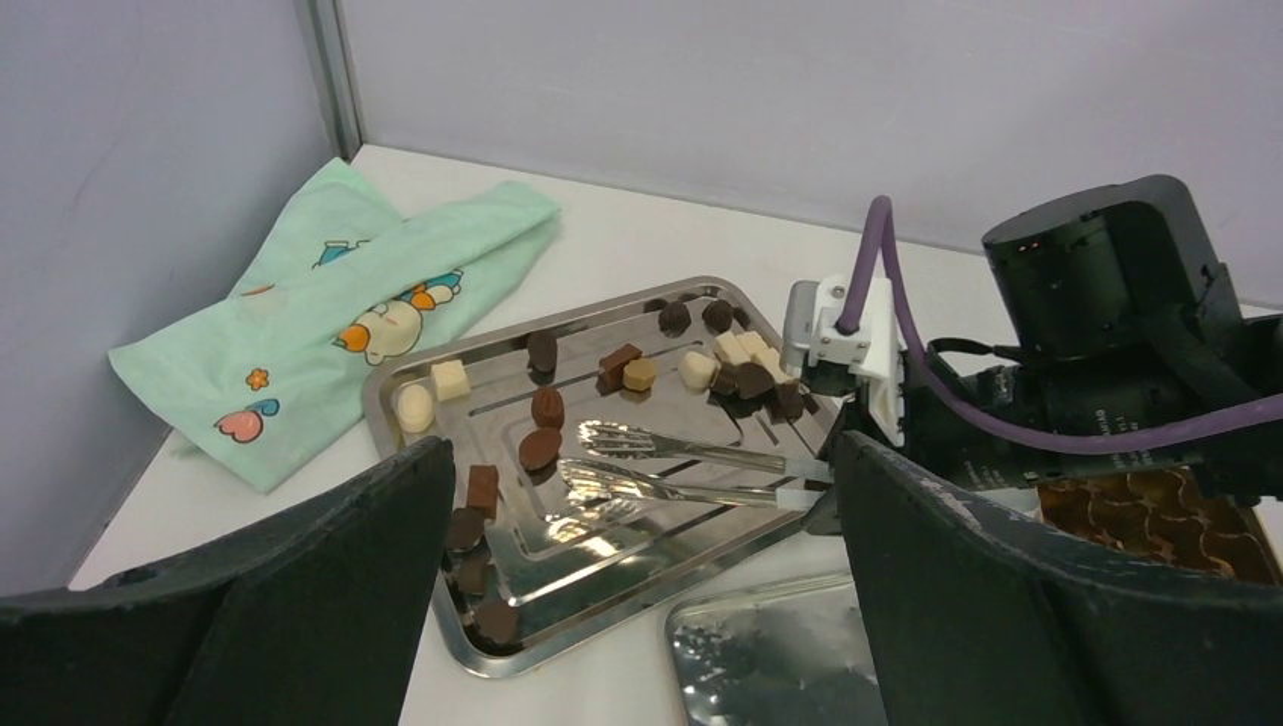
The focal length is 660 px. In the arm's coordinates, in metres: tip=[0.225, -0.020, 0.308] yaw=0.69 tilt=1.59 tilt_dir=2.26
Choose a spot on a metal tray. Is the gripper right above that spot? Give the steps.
Metal tray: at (590, 563)
Going straight down, the gripper lands: below the image
Offset right in the image ≈ 0.006 m
Offset up in the image ≈ 0.104 m
Image right, in the arm's axes = (cos(yaw), sin(yaw)) = (cos(0.69), sin(0.69)) = (0.771, 0.637)
Image up, in the arm's axes = (-sin(yaw), cos(yaw)) = (-0.637, 0.771)
Move = offset right × image right + offset up × image up = 0.006 × (0.771, 0.637) + 0.104 × (-0.637, 0.771) = (-0.062, 0.084) m
Target = tip + move = (0.225, -0.020) + (-0.062, 0.084) = (0.163, 0.064) m
Length of the move = √((-0.062)² + 0.084²) = 0.104 m
Lined up (within 0.02 m)? 0.104 ≥ 0.02, so no
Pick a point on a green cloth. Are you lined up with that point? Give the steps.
Green cloth: at (251, 371)
Going straight down, the gripper lands: below the image
Offset right in the image ≈ -0.245 m
Offset up in the image ≈ 0.217 m
Image right, in the arm's axes = (cos(yaw), sin(yaw)) = (cos(0.69), sin(0.69)) = (0.771, 0.637)
Image up, in the arm's axes = (-sin(yaw), cos(yaw)) = (-0.637, 0.771)
Move = offset right × image right + offset up × image up = -0.245 × (0.771, 0.637) + 0.217 × (-0.637, 0.771) = (-0.327, 0.011) m
Target = tip + move = (0.225, -0.020) + (-0.327, 0.011) = (-0.102, -0.009) m
Length of the move = √((-0.327)² + 0.011²) = 0.327 m
Lined up (within 0.02 m)? 0.327 ≥ 0.02, so no
